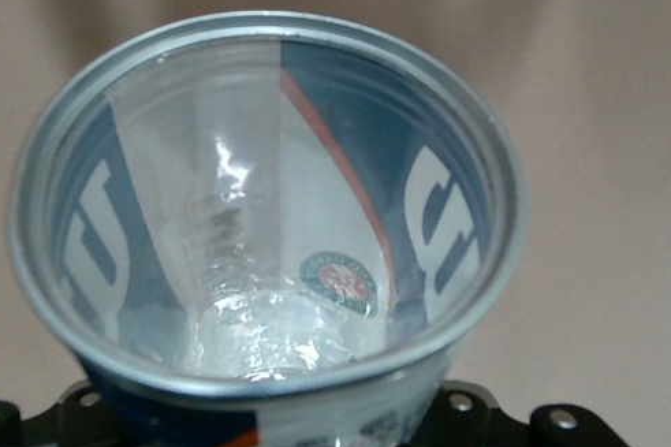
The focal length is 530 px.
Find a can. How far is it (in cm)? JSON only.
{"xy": [268, 205], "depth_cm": 13.8}
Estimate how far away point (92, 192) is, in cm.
10.8
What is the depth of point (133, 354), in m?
0.092
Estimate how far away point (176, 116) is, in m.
0.117
